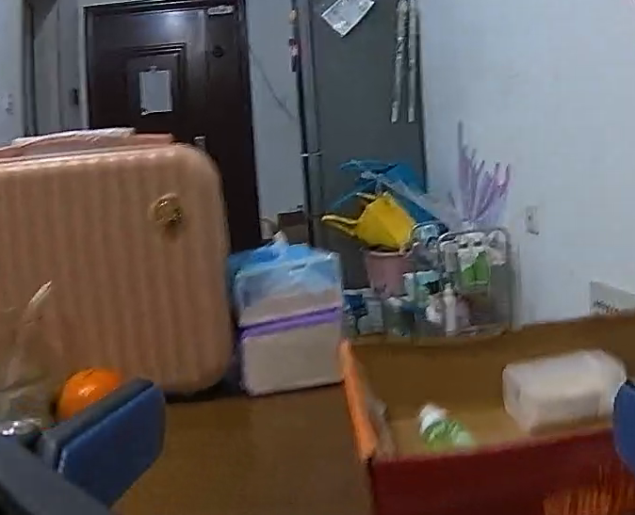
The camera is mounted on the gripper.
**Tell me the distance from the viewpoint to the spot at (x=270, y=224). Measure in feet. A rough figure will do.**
16 feet

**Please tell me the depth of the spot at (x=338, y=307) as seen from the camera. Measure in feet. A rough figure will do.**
2 feet

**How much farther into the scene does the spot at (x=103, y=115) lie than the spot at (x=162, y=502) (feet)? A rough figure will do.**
14 feet

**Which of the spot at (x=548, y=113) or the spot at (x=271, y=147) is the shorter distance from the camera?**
The spot at (x=548, y=113)

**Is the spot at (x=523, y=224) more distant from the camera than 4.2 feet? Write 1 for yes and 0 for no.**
1

